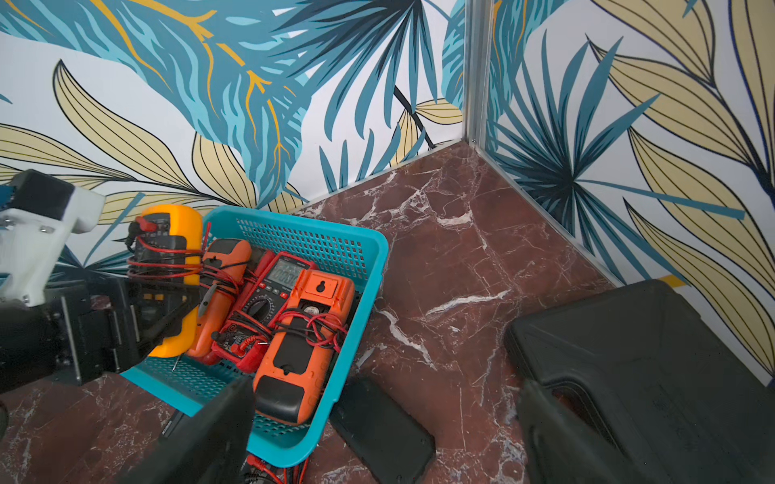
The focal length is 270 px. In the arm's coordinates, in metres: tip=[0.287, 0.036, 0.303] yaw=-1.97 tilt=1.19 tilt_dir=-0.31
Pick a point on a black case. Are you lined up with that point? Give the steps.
Black case: at (650, 356)
Spot straight below the gripper: (432, 458)
Offset right in the picture ≈ 0.227 m
Offset up in the picture ≈ 0.073 m
Picture right, in the arm's axes = (cos(yaw), sin(yaw)) = (cos(-1.97), sin(-1.97)) = (-0.389, -0.921)
Picture up, in the arm's axes = (-sin(yaw), cos(yaw)) = (0.921, -0.389)
Move = offset right * picture right + offset up * picture up = 0.227 * (-0.389, -0.921) + 0.073 * (0.921, -0.389) = (-0.021, -0.237) m
Goal = tip + move = (0.287, 0.036) + (-0.021, -0.237) = (0.266, -0.201) m
Distance to move = sqrt((-0.021)^2 + (-0.237)^2) = 0.238 m
Lined up (within 0.02 m)? 0.238 >= 0.02, so no
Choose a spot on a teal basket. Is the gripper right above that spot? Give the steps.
Teal basket: at (377, 259)
Spot straight below the gripper: (432, 458)
Offset right in the picture ≈ -0.045 m
Offset up in the picture ≈ 0.192 m
Picture right, in the arm's axes = (cos(yaw), sin(yaw)) = (cos(-1.97), sin(-1.97)) = (-0.389, -0.921)
Picture up, in the arm's axes = (-sin(yaw), cos(yaw)) = (0.921, -0.389)
Move = offset right * picture right + offset up * picture up = -0.045 * (-0.389, -0.921) + 0.192 * (0.921, -0.389) = (0.194, -0.033) m
Goal = tip + move = (0.287, 0.036) + (0.194, -0.033) = (0.481, 0.003) m
Distance to move = sqrt(0.194^2 + (-0.033)^2) = 0.197 m
Lined up (within 0.02 m)? 0.197 >= 0.02, so no
